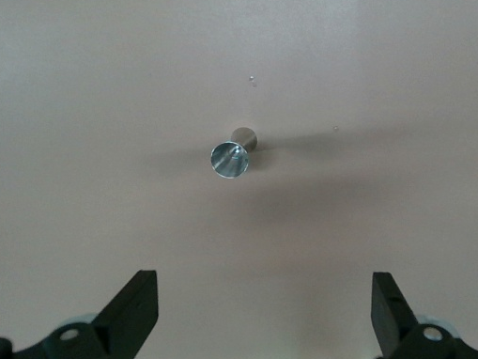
**Before grasping the jigger near (x=232, y=155), should you move the gripper right?**
No.

**Which direction, up or down in its own view, must the hand go to point right at the jigger near (x=232, y=155)? Answer in a sentence.**
To aim directly at the jigger near (x=232, y=155), the end effector must shift, in its own camera frame, up.

**Question for the scene: gripper goes 60 cm ahead in its facing direction — is the jigger near (x=232, y=155) still beyond it?**
No.

